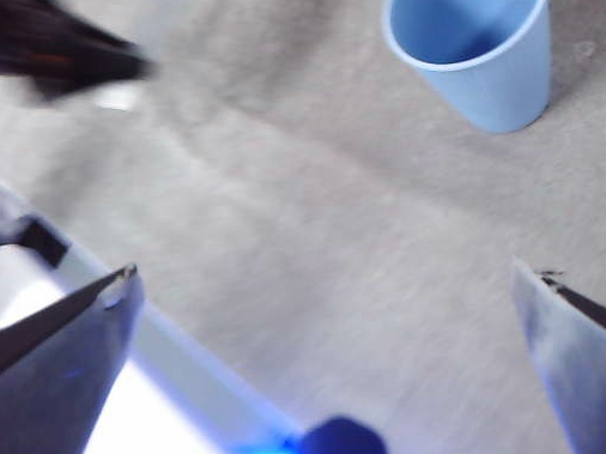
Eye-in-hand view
Q: For the hand to aim right at the cup, up or down according to its camera?
A: Up.
Q: For alignment with the cup, would you move the gripper left or right?
A: Right.
Q: Going 180 millimeters along the direction the fingers point: short of the cup still? Write 1 for yes and 0 for no.
A: 1
